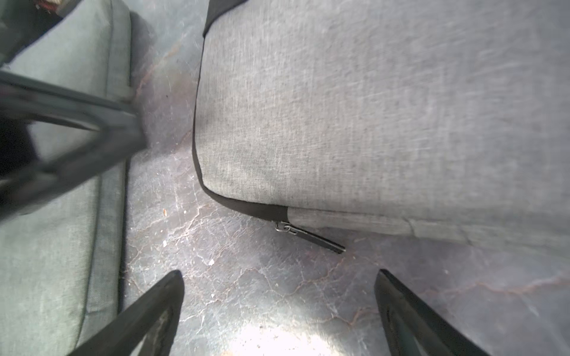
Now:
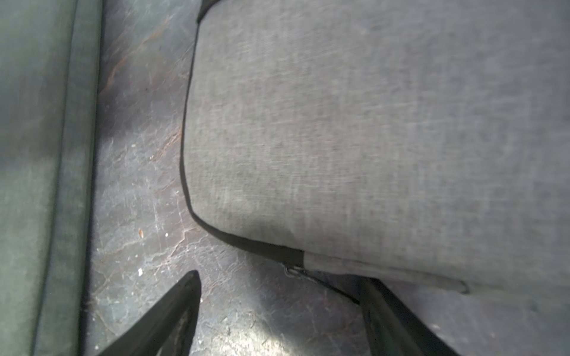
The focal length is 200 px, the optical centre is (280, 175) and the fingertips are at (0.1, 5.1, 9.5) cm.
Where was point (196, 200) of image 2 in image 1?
[207, 174]
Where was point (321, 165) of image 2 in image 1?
[298, 137]
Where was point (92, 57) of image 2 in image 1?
[124, 73]
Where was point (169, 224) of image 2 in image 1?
[187, 203]
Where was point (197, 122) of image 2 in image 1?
[204, 114]
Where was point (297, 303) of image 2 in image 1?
[288, 258]
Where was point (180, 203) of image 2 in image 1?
[195, 185]
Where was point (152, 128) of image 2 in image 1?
[171, 127]
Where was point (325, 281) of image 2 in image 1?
[307, 231]
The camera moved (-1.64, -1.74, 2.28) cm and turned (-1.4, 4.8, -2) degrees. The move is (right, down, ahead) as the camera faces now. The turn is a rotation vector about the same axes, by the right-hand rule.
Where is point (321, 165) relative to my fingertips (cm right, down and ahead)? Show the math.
Same point in image 1: (298, 137)
Lens distortion: small
With the camera's turn undone = (298, 137) rotated by (1.4, -4.8, 2) degrees = (283, 132)
Disparity in x = 283 − 321 = -38 px
Pixels from centre = 283 − 280 = 3 px
Depth = (focal length × move right − pixels from centre × move ahead) / disparity = (200 × (-1.64) − 3 × 2.28) / (-38) = (-328 − 6.84) / (-38) = -334.84 / (-38) = 8.8 cm
Right of the camera = (x − centre x) × depth / focal length = (321 − 280) × 8.8 / 200 = 1.8 cm
Down from the camera = (y − centre y) × depth / focal length = (165 − 175) × 8.8 / 200 = -0.4 cm
From the fingertips = (right, down, depth) − fingertips = (1.8, -0.4, 8.8) − (0.1, 5.1, 9.5) = (1.7, -5.5, -0.7) cm
Is that point where the fingertips would close? no
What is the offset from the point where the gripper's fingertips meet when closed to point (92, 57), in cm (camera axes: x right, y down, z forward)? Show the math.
Same point in image 1: (124, 73)
Lens distortion: small
With the camera's turn undone = (124, 73) rotated by (1.4, -4.8, 2) degrees = (97, 53)
Disparity in x = 97 − 92 = 5 px, too small to triangulate
Estimated depth ≈ 19.7 cm
Right of the camera ≈ -18.7 cm
Down from the camera ≈ -10.9 cm
From the fingertips = (right, down, depth) − fingertips = (-18.7, -10.9, 19.7) − (0.1, 5.1, 9.5) = (-18.8, -16.0, 10.2) cm
Is that point where the fingertips would close? no
